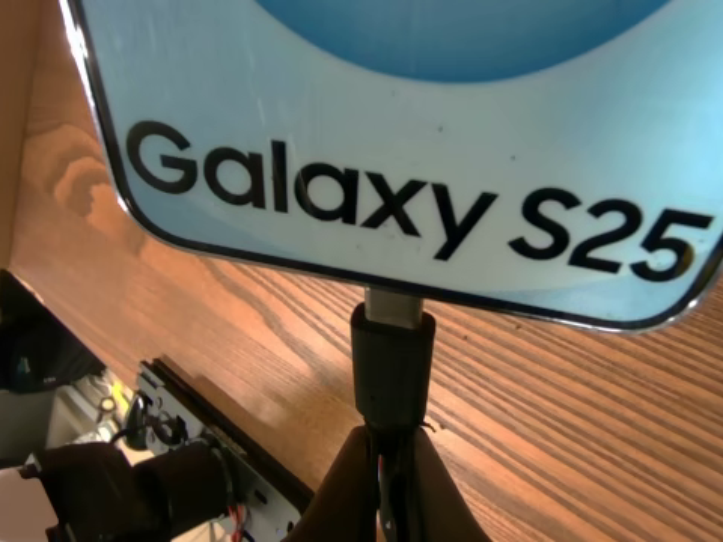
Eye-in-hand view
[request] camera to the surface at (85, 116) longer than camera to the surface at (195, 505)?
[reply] yes
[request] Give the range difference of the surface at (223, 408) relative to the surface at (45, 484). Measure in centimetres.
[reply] around 15.0 cm
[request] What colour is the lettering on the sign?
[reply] The lettering is black.
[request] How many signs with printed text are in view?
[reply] There is one sign with printed text.
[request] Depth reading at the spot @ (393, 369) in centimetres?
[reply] around 8.3 cm
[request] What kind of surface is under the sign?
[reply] A brown wood-grain surface
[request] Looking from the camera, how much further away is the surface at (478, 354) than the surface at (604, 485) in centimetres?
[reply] around 4.3 cm
